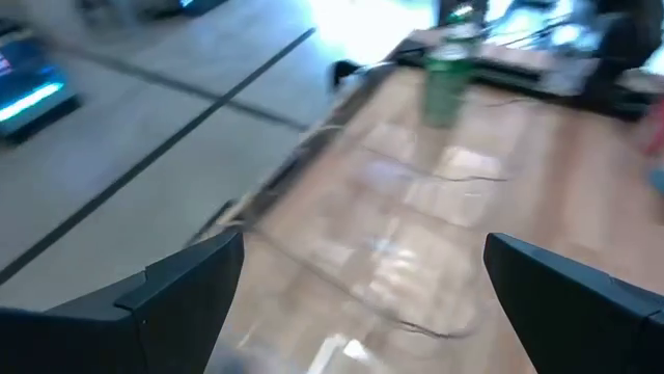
Quick one: is the green can at pixel 448,62 under 3 in wide? Return JSON.
=> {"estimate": true}
How long is the green can at pixel 448,62 at its longest point? Use inches. Return JSON.
=> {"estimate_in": 5.2}
